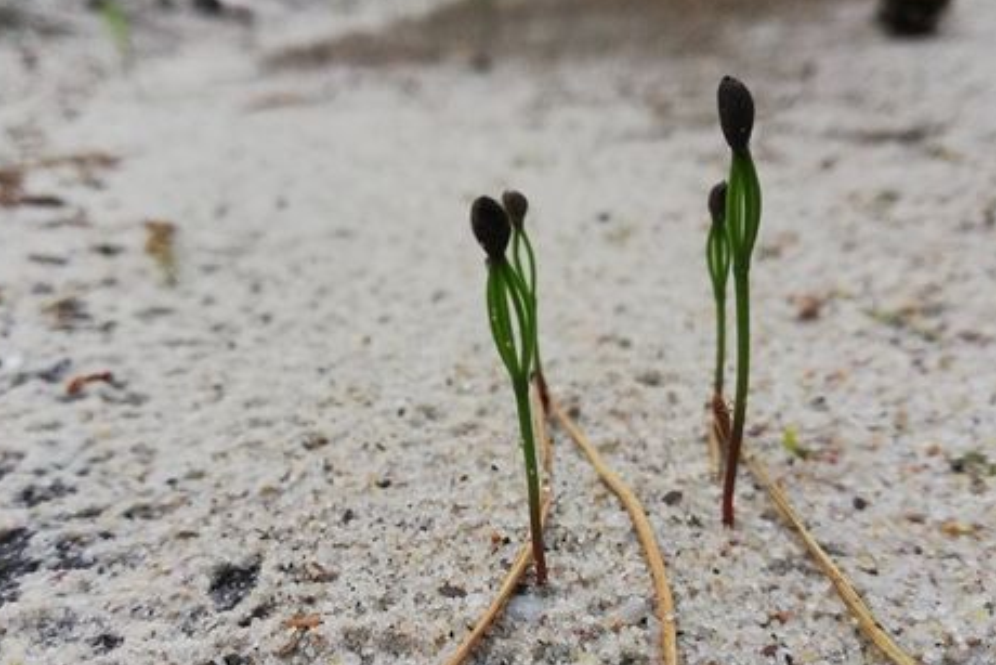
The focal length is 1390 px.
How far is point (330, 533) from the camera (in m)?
0.144
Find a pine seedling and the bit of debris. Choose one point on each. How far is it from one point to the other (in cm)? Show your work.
Pine seedling: at (741, 261), depth: about 12.3 cm
Bit of debris: at (919, 1), depth: about 32.8 cm
Offset in the image plane: about 11.4 cm
Depth offset = 32.8 - 12.3 = 20.5 cm
Total distance = sqrt(offset in the image plane^2 + depth offset^2) = sqrt(11.4^2 + 20.5^2) = 23.5 cm
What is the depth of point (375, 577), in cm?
13.7
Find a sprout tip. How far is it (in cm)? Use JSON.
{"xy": [737, 113], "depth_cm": 11.5}
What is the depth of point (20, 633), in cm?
13.0
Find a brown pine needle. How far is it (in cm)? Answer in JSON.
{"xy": [836, 577], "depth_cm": 13.3}
